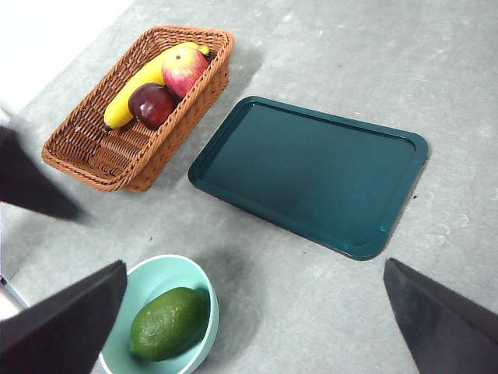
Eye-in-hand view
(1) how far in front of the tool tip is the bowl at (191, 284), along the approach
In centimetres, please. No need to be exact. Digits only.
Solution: 21
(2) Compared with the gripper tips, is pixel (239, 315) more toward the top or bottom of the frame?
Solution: Bottom
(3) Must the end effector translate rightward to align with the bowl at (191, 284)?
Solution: No
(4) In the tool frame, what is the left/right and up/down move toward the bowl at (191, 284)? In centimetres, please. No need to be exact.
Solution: left 7 / down 16
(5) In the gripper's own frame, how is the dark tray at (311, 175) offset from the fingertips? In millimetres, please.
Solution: right 66 / down 66 / forward 287
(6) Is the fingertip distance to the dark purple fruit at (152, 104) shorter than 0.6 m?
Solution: Yes
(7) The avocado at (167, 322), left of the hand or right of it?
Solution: left
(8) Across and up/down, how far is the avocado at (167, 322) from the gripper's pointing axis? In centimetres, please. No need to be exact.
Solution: left 8 / down 17
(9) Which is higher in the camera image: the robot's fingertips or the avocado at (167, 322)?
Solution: The robot's fingertips
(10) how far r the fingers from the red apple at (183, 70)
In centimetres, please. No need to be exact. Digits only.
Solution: 43
